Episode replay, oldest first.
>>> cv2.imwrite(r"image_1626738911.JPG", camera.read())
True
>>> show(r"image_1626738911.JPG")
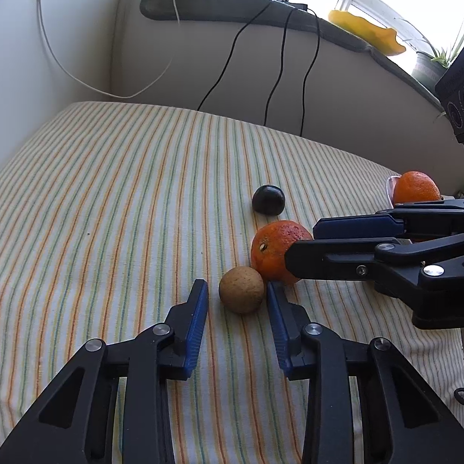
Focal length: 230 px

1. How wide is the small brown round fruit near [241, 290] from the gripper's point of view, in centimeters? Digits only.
2.3
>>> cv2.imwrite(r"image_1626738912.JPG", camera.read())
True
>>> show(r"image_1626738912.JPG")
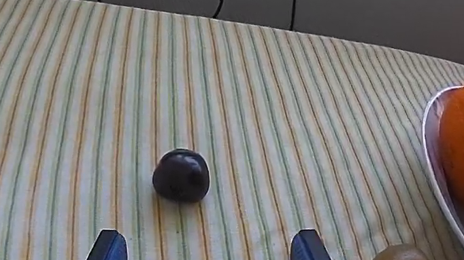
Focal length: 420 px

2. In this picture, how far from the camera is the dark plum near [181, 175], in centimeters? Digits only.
17.3
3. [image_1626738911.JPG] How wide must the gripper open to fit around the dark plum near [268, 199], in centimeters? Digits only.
2.5
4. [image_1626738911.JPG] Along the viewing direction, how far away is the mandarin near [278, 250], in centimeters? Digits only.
11.7
